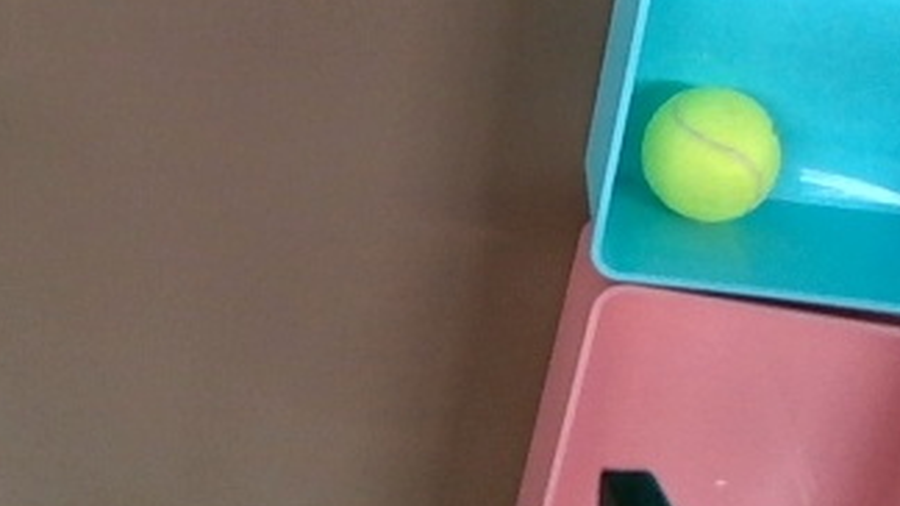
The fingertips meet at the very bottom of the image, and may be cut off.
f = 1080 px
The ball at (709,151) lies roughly 39 cm from the fingertips.
